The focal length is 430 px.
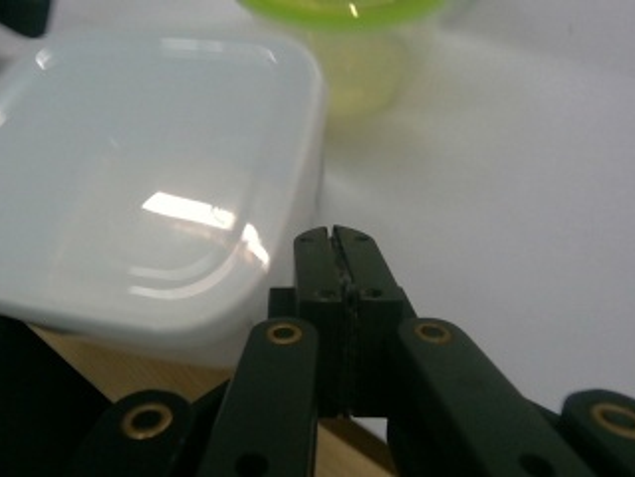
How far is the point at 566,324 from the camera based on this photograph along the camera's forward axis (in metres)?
0.165

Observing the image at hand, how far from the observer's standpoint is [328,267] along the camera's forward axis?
3.58 inches

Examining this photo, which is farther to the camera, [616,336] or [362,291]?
[616,336]

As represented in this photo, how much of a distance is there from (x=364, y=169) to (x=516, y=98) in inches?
3.39

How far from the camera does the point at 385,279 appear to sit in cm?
8.6

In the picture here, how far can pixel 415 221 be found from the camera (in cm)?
19.0

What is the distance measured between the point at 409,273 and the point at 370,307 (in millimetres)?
105

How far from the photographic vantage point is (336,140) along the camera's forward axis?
21.5cm

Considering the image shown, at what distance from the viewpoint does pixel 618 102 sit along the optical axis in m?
0.213

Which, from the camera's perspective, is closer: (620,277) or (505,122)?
(620,277)

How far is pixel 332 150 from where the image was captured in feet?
0.696

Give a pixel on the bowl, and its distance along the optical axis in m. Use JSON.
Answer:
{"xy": [350, 40], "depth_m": 0.249}

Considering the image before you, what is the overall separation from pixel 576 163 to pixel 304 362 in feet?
0.606

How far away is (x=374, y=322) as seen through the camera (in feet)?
0.258

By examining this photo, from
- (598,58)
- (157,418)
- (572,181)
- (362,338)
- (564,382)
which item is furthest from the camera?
(598,58)

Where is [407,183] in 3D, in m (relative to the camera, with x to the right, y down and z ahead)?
(0.041, -0.025, 0.200)

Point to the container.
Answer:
(120, 189)

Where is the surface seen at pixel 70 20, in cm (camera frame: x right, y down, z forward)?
(-16.8, -14.8, 28.2)
